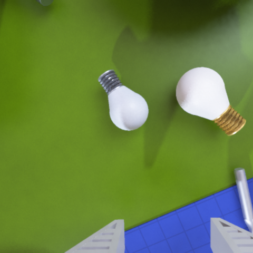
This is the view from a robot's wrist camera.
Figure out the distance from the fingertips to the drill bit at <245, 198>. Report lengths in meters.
The gap between the jaw tips and the drill bit at <245, 198> is about 0.055 meters.
